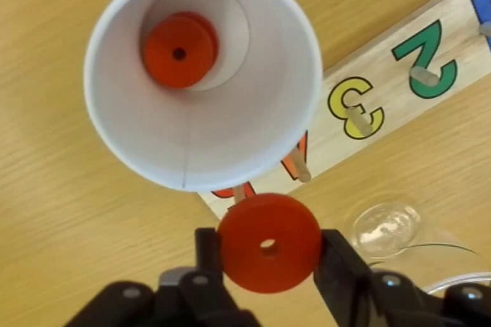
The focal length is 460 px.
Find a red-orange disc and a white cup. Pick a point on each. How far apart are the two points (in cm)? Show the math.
Red-orange disc: pixel (271, 242), depth ≈ 16.3 cm
White cup: pixel (198, 140), depth ≈ 22.8 cm
Difference across the image ≈ 5.0 cm
Depth difference = 22.8 − 16.3 = 6.5 cm
Distance = √(difference across the image² + depth difference²) = √(5.0² + 6.5²) = 8.2 cm
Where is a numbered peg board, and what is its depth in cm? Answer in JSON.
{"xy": [433, 41], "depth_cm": 26.0}
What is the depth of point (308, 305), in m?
0.37
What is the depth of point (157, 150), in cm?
20.8
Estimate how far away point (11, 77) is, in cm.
28.3
